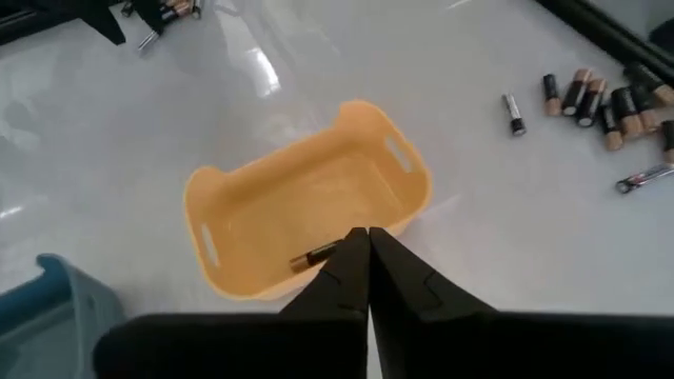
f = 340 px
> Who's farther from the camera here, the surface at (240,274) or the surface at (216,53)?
the surface at (216,53)
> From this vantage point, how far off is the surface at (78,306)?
about 20.1 centimeters
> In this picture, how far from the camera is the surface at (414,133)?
about 30.9 centimeters
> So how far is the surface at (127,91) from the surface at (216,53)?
about 10.4 centimeters
